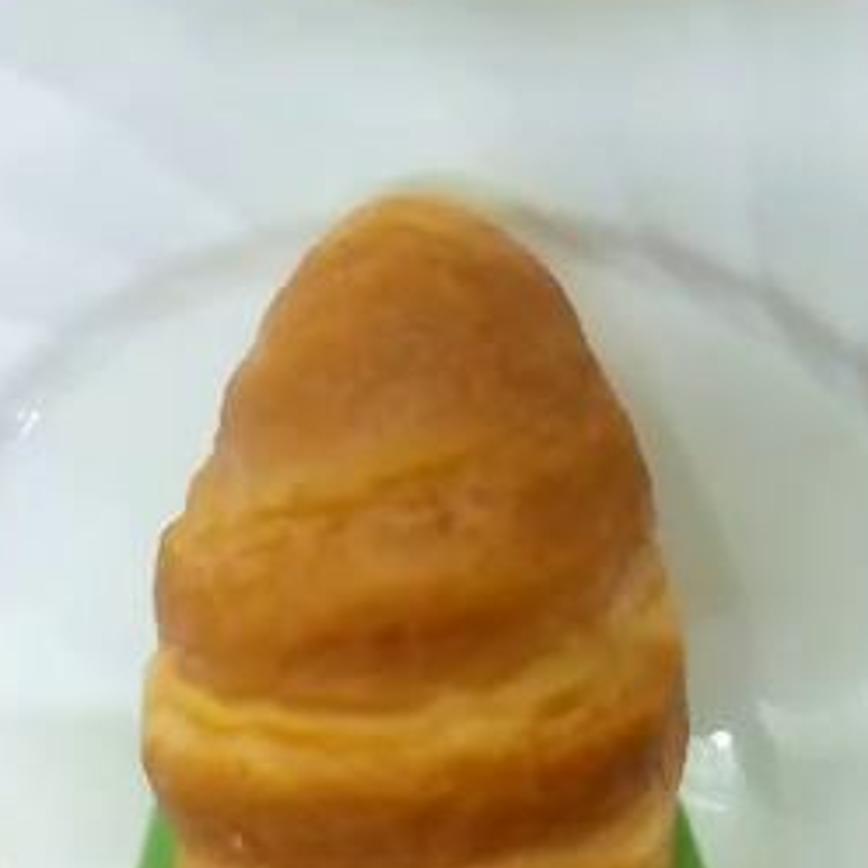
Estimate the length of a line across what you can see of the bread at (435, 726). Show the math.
True size ~ 4.8 cm
Edge pixels: (141, 726), (684, 726)
Size in pixels = 684 - 141 = 543 px
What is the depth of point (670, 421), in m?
0.121
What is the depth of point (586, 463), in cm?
10.2
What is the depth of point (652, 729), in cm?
10.5
